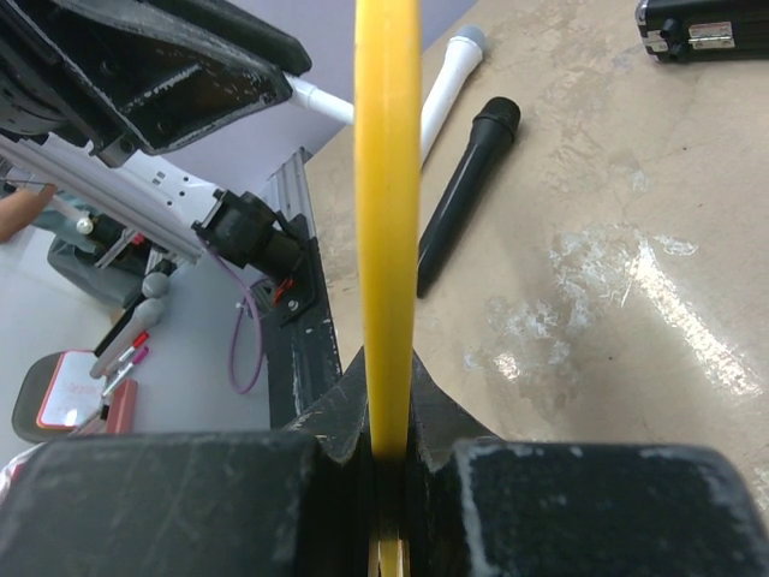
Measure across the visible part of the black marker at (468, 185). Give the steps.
Real size ≈ 23.1 cm
Opposite edges: (419, 297), (508, 98)
Apparent size = √((508 − 419)² + (297 − 98)²) = 218 px
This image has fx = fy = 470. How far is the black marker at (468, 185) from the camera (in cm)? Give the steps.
Depth = focal length × real size ÷ apparent size = 470 × 23.1 ÷ 218 = 49.8 cm
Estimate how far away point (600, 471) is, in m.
0.03
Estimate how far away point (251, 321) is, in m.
0.69
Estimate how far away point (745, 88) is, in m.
0.38
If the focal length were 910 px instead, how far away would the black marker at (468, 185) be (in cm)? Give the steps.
Depth = focal length × real size ÷ apparent size = 910 × 23.1 ÷ 218 = 96.4 cm
